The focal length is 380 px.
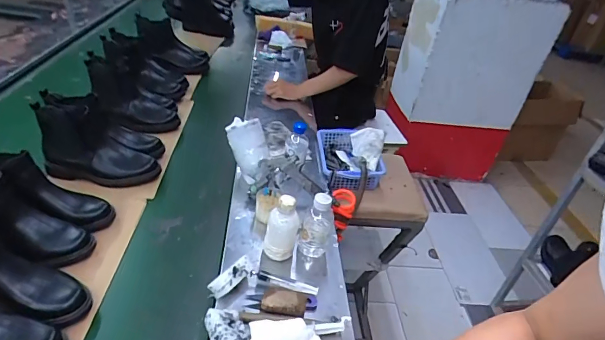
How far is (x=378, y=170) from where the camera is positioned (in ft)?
3.393

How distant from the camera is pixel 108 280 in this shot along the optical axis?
0.687m

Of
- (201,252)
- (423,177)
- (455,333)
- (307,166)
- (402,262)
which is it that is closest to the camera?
(201,252)

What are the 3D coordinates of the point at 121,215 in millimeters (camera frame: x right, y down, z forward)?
(-386, 97, 811)

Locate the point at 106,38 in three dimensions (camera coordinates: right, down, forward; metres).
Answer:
(-0.666, -0.447, 1.287)

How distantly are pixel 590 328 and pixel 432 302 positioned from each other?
151.7 centimetres

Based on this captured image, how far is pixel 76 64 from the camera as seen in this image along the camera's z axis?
4.472 feet

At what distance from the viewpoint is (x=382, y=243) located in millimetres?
1327

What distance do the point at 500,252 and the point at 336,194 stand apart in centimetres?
156.0

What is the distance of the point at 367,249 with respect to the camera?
4.385 ft

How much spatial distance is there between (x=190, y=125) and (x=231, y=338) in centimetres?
80.4

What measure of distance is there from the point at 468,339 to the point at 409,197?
74.1 cm

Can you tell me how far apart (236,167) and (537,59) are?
2.202 m

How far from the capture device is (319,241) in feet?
2.421

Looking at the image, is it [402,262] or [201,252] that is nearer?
[201,252]

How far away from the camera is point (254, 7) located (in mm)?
2349

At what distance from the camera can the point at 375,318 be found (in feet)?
5.211

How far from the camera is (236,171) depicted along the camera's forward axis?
92.6 cm

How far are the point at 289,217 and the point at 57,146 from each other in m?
0.576

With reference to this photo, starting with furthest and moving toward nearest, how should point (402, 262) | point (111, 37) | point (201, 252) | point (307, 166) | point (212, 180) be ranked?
1. point (402, 262)
2. point (111, 37)
3. point (307, 166)
4. point (212, 180)
5. point (201, 252)

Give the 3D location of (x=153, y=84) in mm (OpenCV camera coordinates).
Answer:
(-512, -294, 1302)

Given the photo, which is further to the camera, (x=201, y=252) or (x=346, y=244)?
(x=346, y=244)
